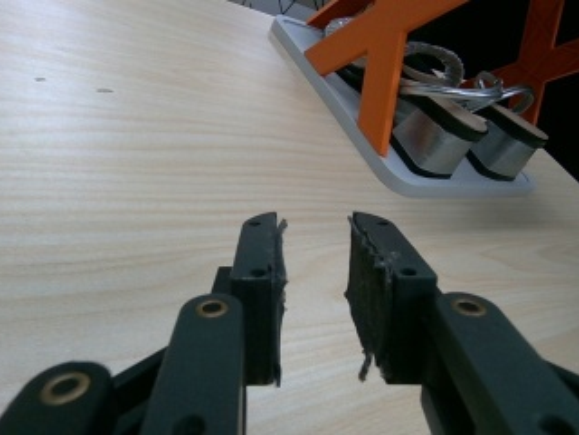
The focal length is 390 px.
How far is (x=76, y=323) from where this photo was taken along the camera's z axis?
14.1 centimetres

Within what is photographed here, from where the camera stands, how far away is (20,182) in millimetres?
168

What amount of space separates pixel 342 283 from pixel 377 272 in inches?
5.26

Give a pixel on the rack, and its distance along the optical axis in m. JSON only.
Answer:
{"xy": [379, 84], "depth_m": 0.301}

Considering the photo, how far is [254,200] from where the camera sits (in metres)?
0.226

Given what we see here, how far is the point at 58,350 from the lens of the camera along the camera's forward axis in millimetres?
132

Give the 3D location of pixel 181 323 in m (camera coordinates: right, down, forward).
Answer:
(-0.018, 0.018, 0.065)

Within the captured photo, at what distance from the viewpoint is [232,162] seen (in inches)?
9.48

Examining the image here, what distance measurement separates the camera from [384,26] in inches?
11.67

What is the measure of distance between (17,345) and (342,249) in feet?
0.532

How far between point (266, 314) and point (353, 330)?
0.426 feet

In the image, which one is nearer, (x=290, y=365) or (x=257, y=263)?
(x=257, y=263)

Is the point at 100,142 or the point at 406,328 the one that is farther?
the point at 100,142

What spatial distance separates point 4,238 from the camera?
149 millimetres

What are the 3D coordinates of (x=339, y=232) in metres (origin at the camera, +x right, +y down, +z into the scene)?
(0.030, 0.009, 0.241)

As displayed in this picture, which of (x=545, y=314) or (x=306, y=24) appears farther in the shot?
(x=306, y=24)

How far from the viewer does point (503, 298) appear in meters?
0.275

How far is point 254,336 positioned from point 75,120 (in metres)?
0.183
